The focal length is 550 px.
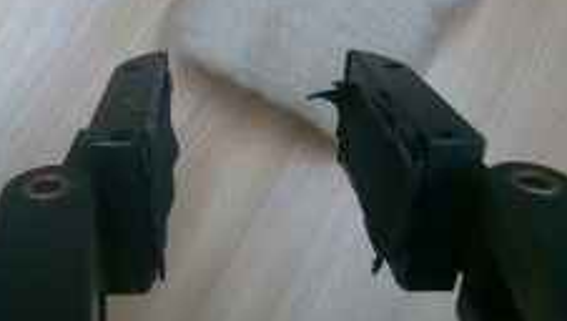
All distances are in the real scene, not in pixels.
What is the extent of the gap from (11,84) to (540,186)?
14.4 cm

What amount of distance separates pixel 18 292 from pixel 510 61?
0.616ft

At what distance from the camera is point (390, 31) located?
6.51 inches

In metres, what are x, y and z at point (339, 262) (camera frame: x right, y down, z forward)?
(0.016, 0.031, 0.173)

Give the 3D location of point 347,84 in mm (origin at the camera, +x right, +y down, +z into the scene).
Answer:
(12, -15, 103)

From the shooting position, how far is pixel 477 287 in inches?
3.16

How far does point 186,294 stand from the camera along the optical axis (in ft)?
0.524

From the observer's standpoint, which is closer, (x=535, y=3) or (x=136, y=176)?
(x=136, y=176)

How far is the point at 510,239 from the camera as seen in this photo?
69 mm

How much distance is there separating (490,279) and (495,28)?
14.8 centimetres

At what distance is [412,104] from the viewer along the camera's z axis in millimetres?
89

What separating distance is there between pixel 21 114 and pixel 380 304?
12.3cm

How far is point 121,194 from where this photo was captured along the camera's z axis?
7.8 cm

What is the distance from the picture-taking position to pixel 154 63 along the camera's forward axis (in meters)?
0.101

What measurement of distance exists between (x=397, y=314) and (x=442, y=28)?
0.097m

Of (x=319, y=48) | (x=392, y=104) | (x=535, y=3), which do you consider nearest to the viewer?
(x=392, y=104)

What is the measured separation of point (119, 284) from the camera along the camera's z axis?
0.273ft

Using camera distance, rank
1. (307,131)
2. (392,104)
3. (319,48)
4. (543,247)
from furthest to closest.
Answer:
(307,131) → (319,48) → (392,104) → (543,247)

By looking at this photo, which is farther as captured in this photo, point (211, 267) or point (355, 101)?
point (211, 267)

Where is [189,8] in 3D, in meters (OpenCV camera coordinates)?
(-0.028, -0.045, 0.158)

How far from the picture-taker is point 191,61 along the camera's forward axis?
0.541 feet

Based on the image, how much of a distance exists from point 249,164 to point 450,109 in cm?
9.1

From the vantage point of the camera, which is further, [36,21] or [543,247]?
[36,21]
